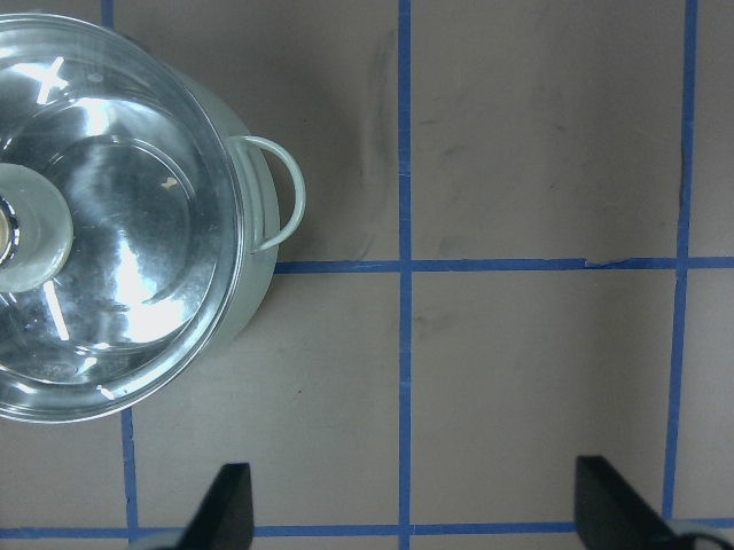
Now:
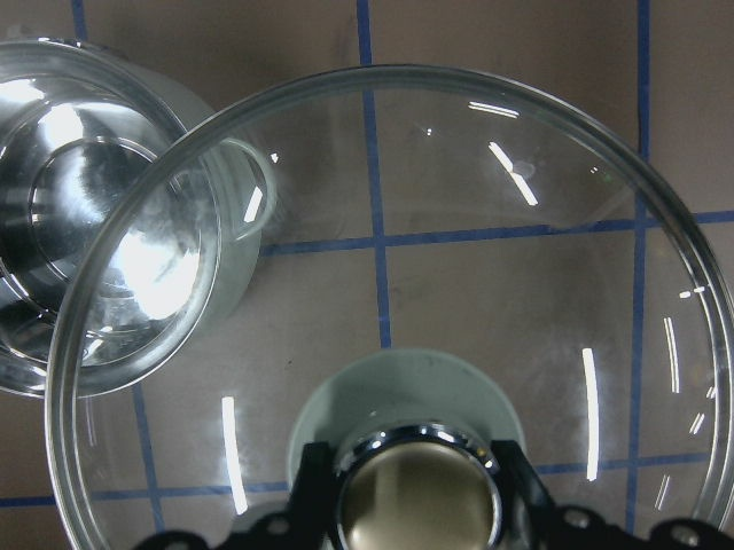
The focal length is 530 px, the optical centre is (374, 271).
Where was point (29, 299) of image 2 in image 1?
[16, 307]
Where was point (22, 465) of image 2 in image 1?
out of view
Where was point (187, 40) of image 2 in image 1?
[216, 43]
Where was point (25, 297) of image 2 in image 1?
[13, 304]
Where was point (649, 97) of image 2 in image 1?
[694, 134]
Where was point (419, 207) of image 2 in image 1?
[450, 233]
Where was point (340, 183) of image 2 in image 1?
[367, 203]
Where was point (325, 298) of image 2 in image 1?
[342, 325]
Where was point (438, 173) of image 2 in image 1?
[473, 198]
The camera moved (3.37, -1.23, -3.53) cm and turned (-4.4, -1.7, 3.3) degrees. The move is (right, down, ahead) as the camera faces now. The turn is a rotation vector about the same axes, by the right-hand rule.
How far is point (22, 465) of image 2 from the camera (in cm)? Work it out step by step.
Match in image 1: out of view, so can't triangulate
Estimated depth ≈ 52.2 cm
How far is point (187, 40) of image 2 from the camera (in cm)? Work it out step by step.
Match in image 1: (216, 43)
Lens distortion: small
With the camera's turn undone = (216, 43) rotated by (4.4, 1.7, -3.3) degrees = (213, 5)
Shift in y = 5 − 40 = -35 px
Pixels from centre = 5 − 271 = -266 px
Depth = (focal length × move down − pixels from centre × move ahead) ÷ shift = (530 × (-1.23) − (-266) × (-3.53)) ÷ (-35) = (-651.9 − 938.98) ÷ (-35) = -1590.88 ÷ (-35) = 45.5 cm
